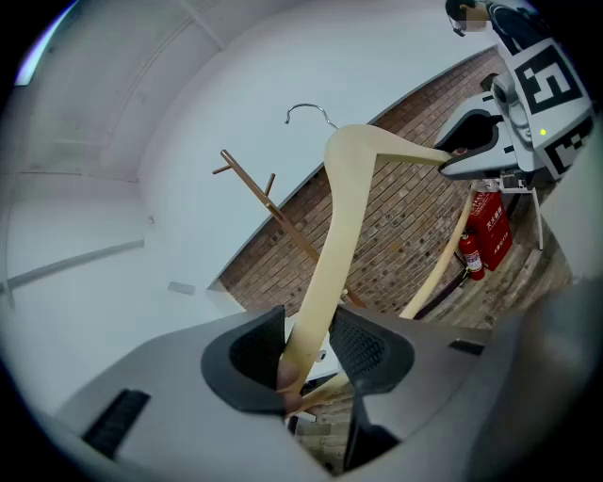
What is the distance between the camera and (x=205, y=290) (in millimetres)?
1053

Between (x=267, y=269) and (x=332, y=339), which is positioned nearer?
(x=332, y=339)

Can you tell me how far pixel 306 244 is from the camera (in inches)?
20.71

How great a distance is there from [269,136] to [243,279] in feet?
3.546

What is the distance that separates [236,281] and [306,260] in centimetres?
67.2

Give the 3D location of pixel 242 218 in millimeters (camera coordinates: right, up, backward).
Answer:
(-383, 131, -853)

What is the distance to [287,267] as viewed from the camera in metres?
1.037

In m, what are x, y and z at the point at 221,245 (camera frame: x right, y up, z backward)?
(-0.576, -0.040, -0.926)

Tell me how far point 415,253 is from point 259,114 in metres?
1.372

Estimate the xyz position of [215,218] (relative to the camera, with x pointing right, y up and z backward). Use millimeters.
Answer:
(-609, 144, -888)

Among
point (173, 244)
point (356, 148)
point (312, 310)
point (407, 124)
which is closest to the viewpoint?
point (312, 310)

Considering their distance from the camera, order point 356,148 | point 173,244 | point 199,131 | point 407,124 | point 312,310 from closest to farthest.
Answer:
point 312,310, point 356,148, point 407,124, point 199,131, point 173,244

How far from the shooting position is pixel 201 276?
40.76 inches

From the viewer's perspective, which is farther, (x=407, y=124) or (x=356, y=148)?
(x=407, y=124)

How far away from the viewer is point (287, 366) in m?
0.079

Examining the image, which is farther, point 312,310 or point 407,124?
point 407,124

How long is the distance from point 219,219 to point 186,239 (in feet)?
1.401

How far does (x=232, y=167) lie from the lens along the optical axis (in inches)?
20.35

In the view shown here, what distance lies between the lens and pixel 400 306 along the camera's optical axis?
93.4cm

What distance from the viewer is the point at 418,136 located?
0.677 m

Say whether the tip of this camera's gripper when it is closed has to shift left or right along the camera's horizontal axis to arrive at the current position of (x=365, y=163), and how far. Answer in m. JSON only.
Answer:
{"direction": "right", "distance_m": 0.045}

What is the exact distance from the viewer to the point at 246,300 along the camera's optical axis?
1.188 metres

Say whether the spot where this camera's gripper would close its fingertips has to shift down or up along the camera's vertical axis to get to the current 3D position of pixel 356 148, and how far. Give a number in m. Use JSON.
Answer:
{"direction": "up", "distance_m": 0.135}

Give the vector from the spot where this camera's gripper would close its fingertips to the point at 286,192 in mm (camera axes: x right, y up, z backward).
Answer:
(-100, 320, -668)

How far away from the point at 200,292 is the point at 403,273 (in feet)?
5.256

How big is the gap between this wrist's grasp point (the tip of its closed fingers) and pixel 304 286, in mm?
982

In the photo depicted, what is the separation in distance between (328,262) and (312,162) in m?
0.760
